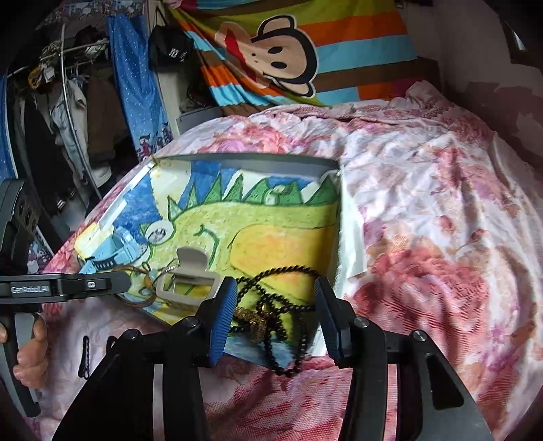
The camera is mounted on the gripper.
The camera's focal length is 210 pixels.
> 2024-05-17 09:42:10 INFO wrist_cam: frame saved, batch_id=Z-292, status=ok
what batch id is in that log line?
Z-292
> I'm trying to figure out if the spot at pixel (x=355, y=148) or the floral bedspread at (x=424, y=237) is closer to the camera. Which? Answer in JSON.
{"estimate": "floral bedspread at (x=424, y=237)"}
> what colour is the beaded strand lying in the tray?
The beaded strand is mostly black.
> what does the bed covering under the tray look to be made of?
Fabric
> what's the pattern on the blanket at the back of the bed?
It has wide coloured stripes with a cartoon monkey face on it.
